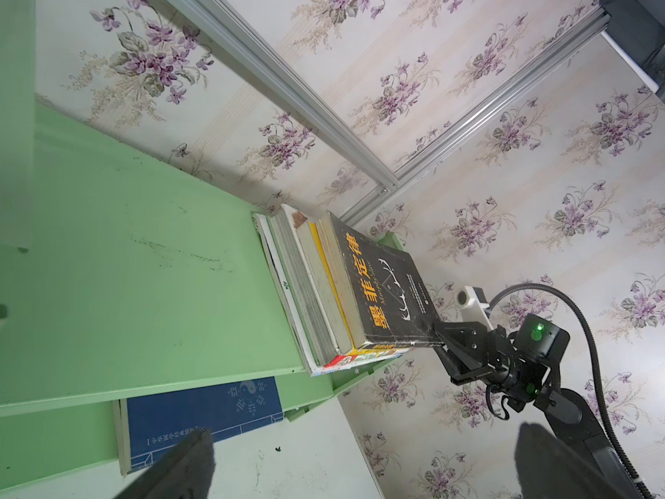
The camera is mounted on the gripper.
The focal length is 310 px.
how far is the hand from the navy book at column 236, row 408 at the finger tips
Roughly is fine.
~331 mm
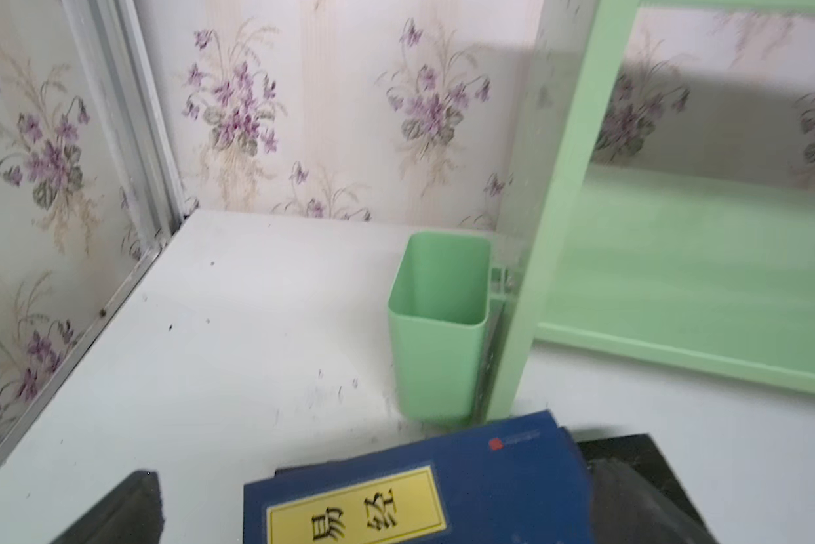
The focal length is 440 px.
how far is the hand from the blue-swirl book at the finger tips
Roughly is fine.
~168 mm
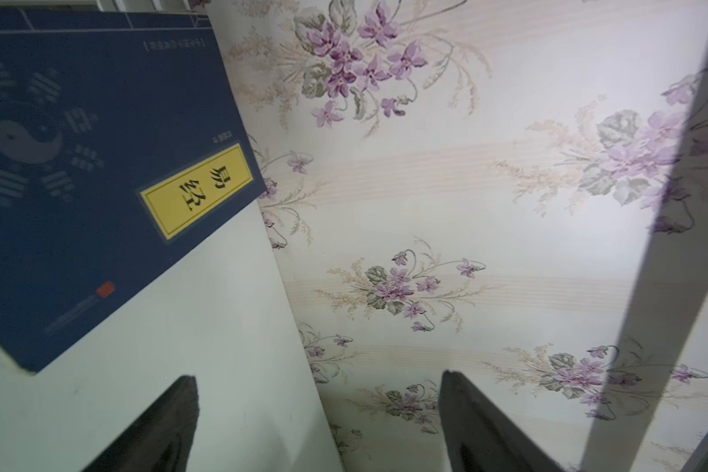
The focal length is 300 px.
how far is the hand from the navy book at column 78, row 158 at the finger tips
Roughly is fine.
~155 mm
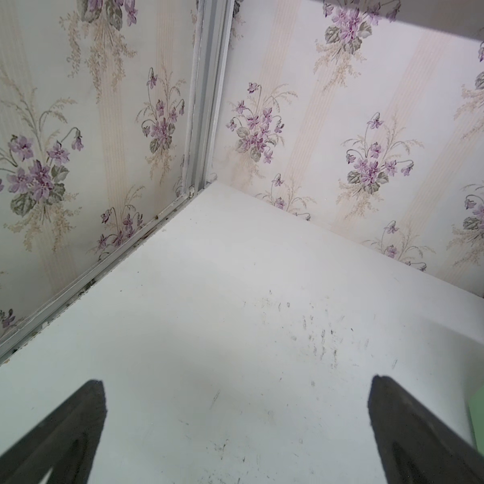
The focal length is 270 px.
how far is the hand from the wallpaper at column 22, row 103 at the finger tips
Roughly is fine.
~298 mm
